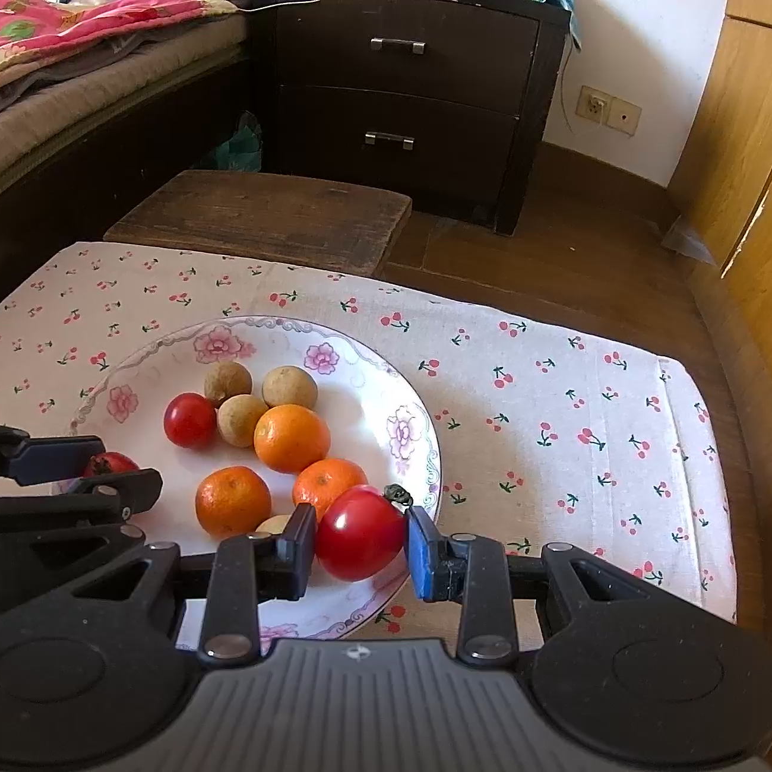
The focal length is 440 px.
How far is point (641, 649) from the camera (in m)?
0.048
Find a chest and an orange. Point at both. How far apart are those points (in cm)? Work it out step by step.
Chest: pixel (400, 88), depth ~ 63.1 cm
Orange: pixel (328, 481), depth ~ 18.7 cm
Difference in the image plane ~ 61.3 cm
Depth difference = 63.1 - 18.7 = 44.4 cm
Total distance = sqrt(difference in the image plane**2 + depth difference**2) = sqrt(61.3**2 + 44.4**2) = 75.7 cm
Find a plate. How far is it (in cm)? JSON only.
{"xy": [400, 416], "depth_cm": 21.6}
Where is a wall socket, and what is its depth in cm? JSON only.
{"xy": [607, 110], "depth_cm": 80.6}
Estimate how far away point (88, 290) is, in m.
0.309
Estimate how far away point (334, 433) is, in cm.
22.9
